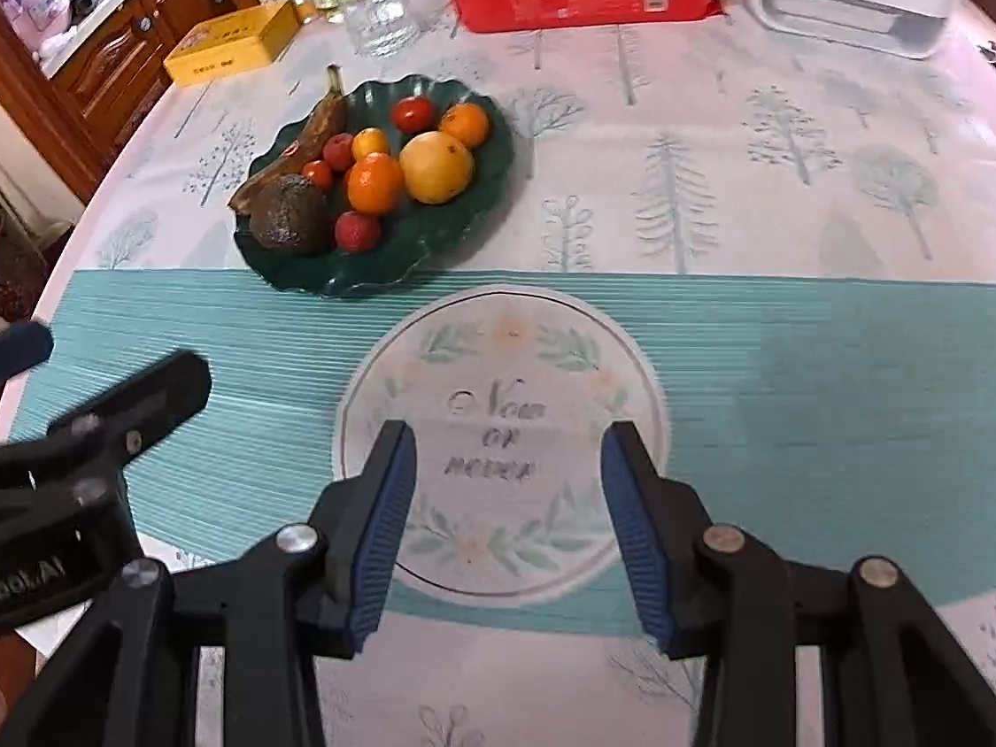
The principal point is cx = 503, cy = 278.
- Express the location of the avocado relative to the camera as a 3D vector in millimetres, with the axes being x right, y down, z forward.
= [-154, -54, 361]
